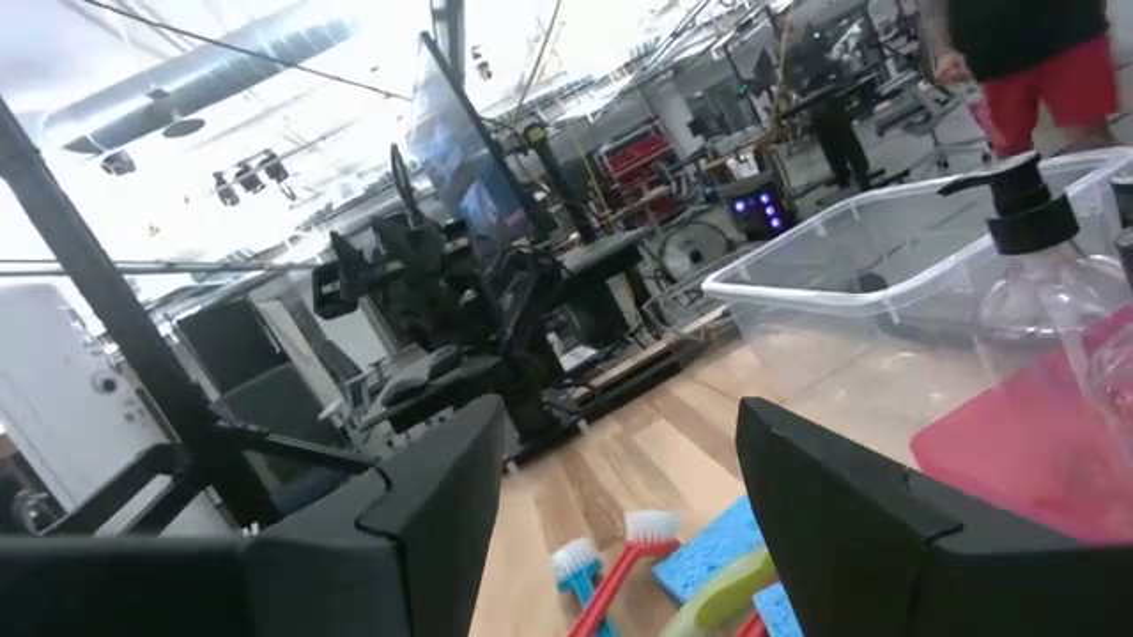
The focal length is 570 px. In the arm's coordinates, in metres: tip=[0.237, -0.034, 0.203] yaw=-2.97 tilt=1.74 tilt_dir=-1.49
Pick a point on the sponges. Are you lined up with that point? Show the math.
Sponges: at (717, 552)
Where the gripper would land if lowered straight down: below the picture
Offset right in the picture ≈ -0.003 m
Offset up in the picture ≈ 0.255 m
Picture right, in the arm's axes = (cos(yaw), sin(yaw)) = (cos(-2.97), sin(-2.97)) = (-0.985, -0.171)
Picture up, in the arm's axes = (-sin(yaw), cos(yaw)) = (0.171, -0.985)
Move = offset right × picture right + offset up × picture up = -0.003 × (-0.985, -0.171) + 0.255 × (0.171, -0.985) = (0.047, -0.251) m
Target = tip + move = (0.237, -0.034) + (0.047, -0.251) = (0.284, -0.285) m
Length of the move = √(0.047² + (-0.251)²) = 0.255 m
Lined up (within 0.02 m)? 0.255 ≥ 0.02, so no
